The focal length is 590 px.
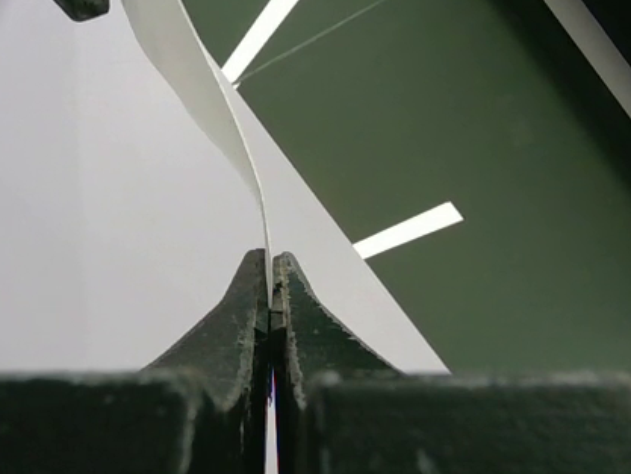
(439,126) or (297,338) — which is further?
(439,126)

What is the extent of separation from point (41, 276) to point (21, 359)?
0.099 m

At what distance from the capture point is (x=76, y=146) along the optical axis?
763 mm

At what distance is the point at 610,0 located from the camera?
1509 millimetres

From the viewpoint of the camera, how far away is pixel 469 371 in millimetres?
1145

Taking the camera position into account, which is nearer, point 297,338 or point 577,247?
point 297,338

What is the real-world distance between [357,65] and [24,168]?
2.310 feet

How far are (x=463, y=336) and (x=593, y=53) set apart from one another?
0.839 metres

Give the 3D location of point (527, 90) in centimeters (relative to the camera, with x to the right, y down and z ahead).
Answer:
(49.9, -34.8, 140.8)

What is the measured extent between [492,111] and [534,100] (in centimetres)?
14.6

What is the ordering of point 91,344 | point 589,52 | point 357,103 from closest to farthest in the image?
1. point 91,344
2. point 357,103
3. point 589,52

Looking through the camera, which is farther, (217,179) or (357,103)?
(357,103)

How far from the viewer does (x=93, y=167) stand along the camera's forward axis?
30.16 inches

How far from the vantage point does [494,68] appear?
1374mm

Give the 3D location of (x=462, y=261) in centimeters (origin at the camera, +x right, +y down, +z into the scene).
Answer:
(28.8, 4.6, 119.7)

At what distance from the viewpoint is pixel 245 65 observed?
1076mm

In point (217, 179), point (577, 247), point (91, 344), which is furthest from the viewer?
point (577, 247)

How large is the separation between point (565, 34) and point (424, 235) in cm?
72.0

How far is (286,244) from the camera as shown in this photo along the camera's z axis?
34.39 inches

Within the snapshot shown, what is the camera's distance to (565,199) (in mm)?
1373

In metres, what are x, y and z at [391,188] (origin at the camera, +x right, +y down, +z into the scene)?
(0.145, -0.096, 1.159)

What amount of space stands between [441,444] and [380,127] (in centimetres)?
117.8

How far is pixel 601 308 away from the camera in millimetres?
1343
